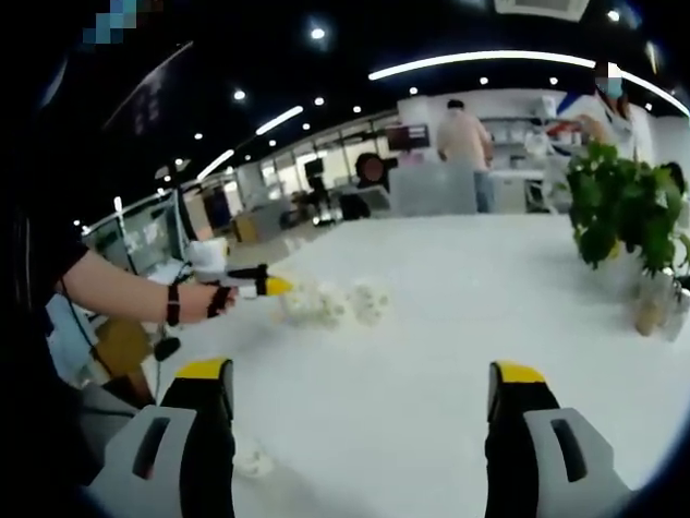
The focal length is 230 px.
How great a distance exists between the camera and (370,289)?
409mm

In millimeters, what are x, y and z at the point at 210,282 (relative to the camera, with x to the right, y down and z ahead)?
(-242, 42, 366)

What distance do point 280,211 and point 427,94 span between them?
4.539 m

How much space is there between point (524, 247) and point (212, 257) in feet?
2.580

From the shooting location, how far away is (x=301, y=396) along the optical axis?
11.89 inches

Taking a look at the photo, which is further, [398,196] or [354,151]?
[354,151]

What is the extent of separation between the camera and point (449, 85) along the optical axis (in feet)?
11.886

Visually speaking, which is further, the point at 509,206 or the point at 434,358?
the point at 509,206

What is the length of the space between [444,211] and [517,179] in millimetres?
1921

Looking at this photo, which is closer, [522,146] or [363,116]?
[522,146]

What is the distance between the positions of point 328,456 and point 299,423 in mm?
69

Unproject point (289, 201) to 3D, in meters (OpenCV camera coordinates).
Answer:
(-1.454, -1.501, 5.785)

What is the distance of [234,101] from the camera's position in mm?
3026

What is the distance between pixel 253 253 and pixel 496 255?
4.602 meters

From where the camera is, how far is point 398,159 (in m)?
2.954

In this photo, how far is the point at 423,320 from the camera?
15.84 inches

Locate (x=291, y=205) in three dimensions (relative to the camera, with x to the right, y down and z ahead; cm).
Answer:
(-139.5, -138.6, 580.8)

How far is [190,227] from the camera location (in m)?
0.710

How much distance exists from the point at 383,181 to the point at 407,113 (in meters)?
3.482

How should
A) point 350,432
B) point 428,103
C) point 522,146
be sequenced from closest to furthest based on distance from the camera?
1. point 350,432
2. point 522,146
3. point 428,103

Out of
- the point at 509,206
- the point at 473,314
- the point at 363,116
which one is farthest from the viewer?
the point at 363,116

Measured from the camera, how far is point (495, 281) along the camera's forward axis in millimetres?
439

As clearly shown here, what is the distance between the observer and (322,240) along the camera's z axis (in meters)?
1.096
